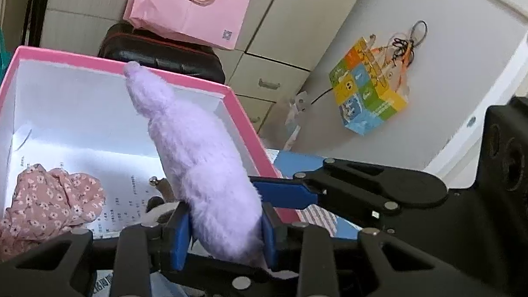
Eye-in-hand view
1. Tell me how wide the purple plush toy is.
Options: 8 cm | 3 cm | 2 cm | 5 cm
3 cm
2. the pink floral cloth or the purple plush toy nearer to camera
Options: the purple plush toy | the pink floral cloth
the purple plush toy
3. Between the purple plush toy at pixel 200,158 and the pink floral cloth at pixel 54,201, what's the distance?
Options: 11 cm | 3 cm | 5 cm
11 cm
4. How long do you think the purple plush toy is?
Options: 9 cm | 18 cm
9 cm
